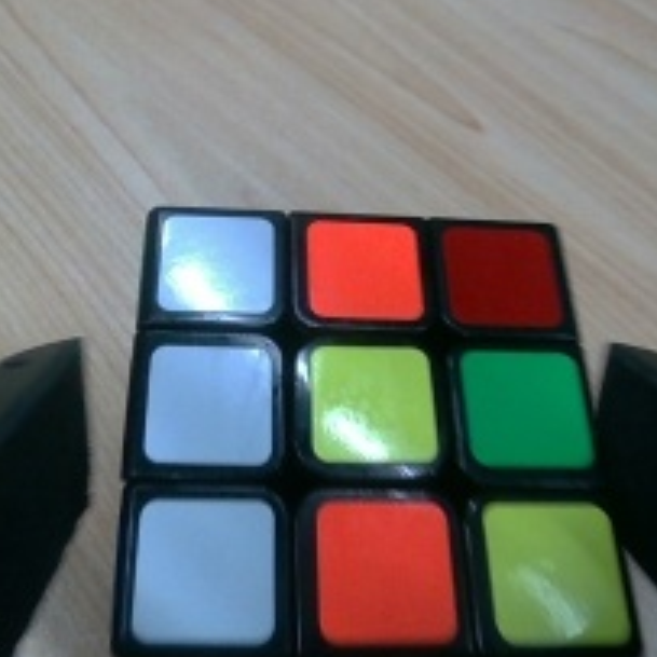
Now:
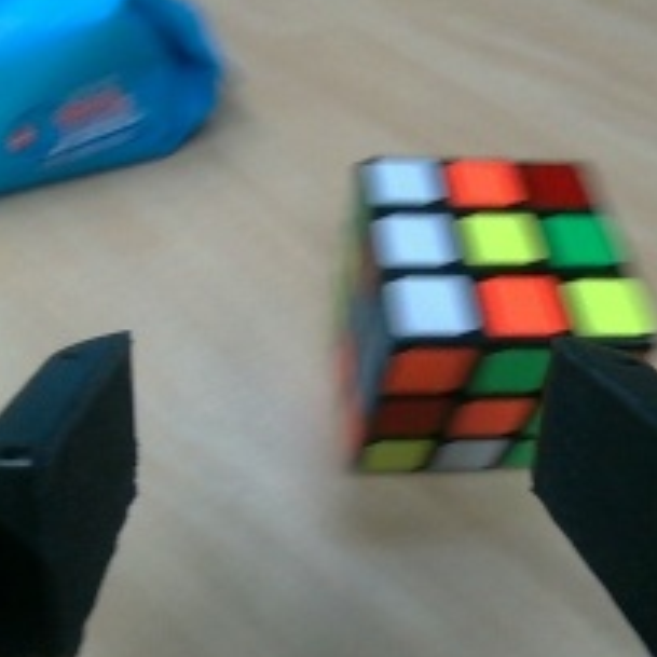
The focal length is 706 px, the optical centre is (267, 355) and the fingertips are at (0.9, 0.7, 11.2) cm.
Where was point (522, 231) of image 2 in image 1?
[402, 394]
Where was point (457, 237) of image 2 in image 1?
[286, 394]
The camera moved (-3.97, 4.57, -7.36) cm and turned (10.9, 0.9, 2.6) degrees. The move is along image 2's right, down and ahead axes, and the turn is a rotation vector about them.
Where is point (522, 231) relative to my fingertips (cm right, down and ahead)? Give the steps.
Same point in image 1: (402, 394)
Lens distortion: small
Without the rotation = (402, 394) rotated by (-10.9, -0.9, -2.6) degrees = (399, 525)
Shift in y = 525 − 231 = 294 px
Pixels from centre = 525 − 355 = 170 px
Depth = (focal length × move down − pixels from centre × move ahead) / shift = (706 × 4.57 − 170 × (-7.36)) / 294 = (3226.42 − (-1251.2)) / 294 = 4477.62 / 294 = 15.2 cm
Right of the camera = (x − centre x) × depth / focal length = (522 − 267) × 15.2 / 706 = 5.5 cm
Down from the camera = (y − centre y) × depth / focal length = (231 − 355) × 15.2 / 706 = -2.7 cm
Offset = (right, down, depth) − fingertips = (5.5, -2.7, 15.2) − (0.9, 0.7, 11.2) = (4.6, -3.4, 4.0) cm
Between the fingers? no
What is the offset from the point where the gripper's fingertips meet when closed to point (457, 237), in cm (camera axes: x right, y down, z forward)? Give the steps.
Same point in image 1: (286, 394)
Lens distortion: small
Without the rotation = (286, 394) rotated by (-10.9, -0.9, -2.6) degrees = (280, 531)
Shift in y = 531 − 237 = 294 px
Pixels from centre = 531 − 355 = 176 px
Depth = (focal length × move down − pixels from centre × move ahead) / shift = (706 × 4.57 − 176 × (-7.36)) / 294 = (3226.42 − (-1295.36)) / 294 = 4521.78 / 294 = 15.4 cm
Right of the camera = (x − centre x) × depth / focal length = (457 − 267) × 15.4 / 706 = 4.1 cm
Down from the camera = (y − centre y) × depth / focal length = (237 − 355) × 15.4 / 706 = -2.6 cm
Offset = (right, down, depth) − fingertips = (4.1, -2.6, 15.4) − (0.9, 0.7, 11.2) = (3.2, -3.3, 4.2) cm
Between the fingers? no
